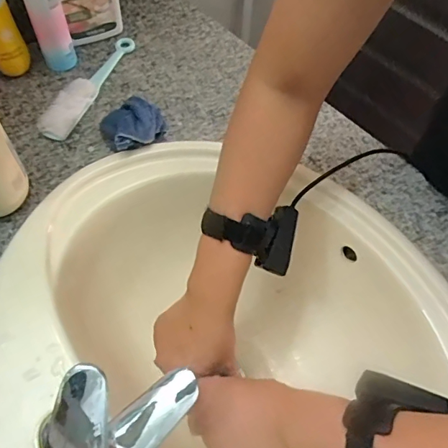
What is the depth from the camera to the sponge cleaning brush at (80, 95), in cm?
61.7
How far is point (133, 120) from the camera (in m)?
0.547
